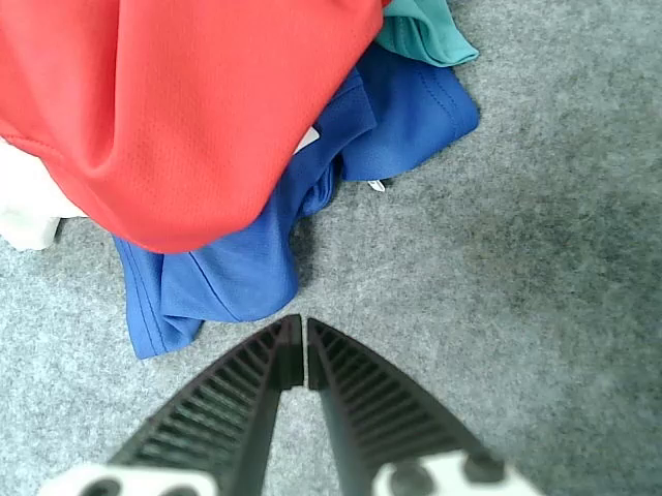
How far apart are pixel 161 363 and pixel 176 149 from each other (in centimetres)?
17.0

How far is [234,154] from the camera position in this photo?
13.9 centimetres

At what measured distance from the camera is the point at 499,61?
0.785 feet

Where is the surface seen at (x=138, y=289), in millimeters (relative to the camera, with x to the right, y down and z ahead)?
(-107, 23, 261)

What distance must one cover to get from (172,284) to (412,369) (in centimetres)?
13.3

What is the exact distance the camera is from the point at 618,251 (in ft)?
0.729

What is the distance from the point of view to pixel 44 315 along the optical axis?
0.926ft

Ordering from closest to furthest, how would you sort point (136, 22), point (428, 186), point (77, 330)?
1. point (136, 22)
2. point (428, 186)
3. point (77, 330)

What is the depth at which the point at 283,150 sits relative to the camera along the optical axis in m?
0.141

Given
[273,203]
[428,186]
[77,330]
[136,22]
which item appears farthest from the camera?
[77,330]

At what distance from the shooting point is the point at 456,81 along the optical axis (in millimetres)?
233

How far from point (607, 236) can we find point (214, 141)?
0.621 ft

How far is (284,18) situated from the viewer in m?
0.130

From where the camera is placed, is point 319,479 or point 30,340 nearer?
point 319,479

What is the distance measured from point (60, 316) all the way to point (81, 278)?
2.6cm

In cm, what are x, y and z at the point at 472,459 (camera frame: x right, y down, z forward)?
(2.3, 3.4, 7.6)

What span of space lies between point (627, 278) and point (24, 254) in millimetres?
335

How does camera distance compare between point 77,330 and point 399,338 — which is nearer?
point 399,338

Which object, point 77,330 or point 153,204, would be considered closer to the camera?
point 153,204

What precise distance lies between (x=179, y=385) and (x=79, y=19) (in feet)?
0.636

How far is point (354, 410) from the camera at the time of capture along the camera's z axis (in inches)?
3.65

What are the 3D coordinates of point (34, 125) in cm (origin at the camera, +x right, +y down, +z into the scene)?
(-10.8, -4.5, 17.1)

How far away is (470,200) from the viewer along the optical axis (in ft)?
0.778
